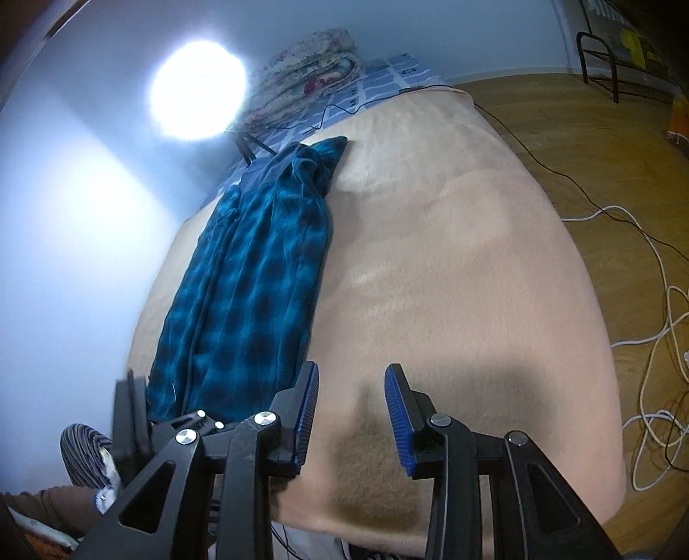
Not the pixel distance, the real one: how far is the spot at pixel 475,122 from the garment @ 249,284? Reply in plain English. It's about 0.467 m.
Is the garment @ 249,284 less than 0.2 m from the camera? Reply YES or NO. NO
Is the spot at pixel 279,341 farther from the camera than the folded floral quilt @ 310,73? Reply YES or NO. NO
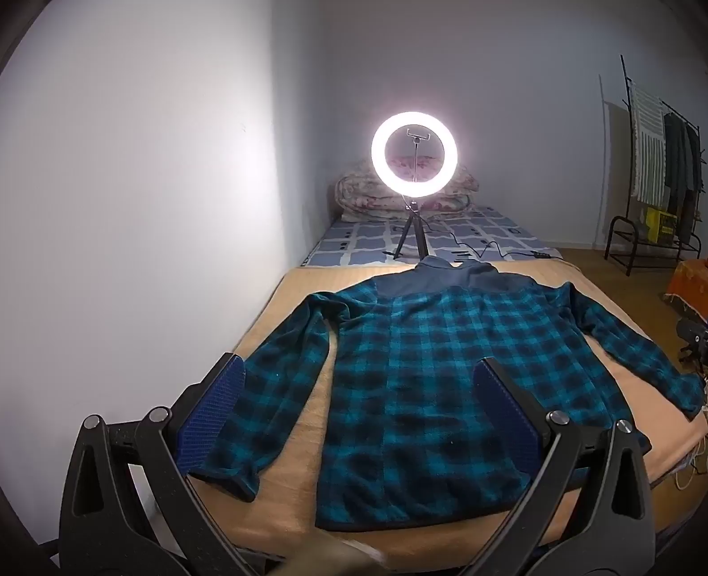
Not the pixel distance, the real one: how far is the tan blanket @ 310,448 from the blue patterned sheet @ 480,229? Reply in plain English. It's about 1.180 m.
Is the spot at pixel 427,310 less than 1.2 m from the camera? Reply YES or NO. YES
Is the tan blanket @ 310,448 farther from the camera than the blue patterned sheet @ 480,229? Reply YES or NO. NO
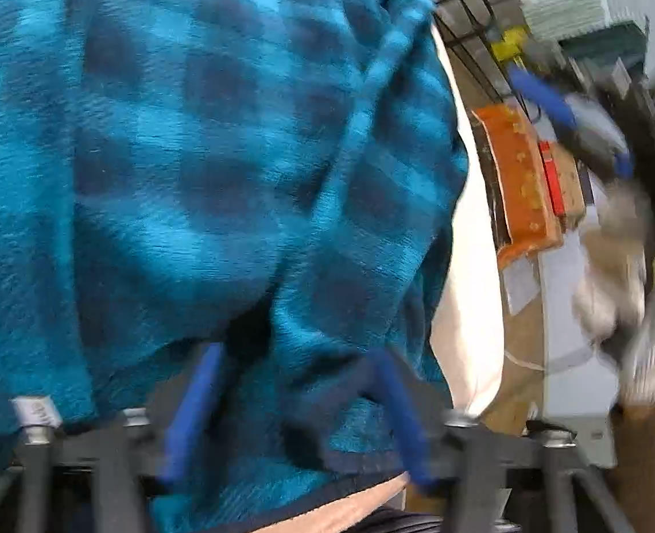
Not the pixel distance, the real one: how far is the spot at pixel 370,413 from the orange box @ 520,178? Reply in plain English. It's about 1.692 m.
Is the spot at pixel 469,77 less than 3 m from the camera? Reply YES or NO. YES
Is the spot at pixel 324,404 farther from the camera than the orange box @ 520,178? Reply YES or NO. NO
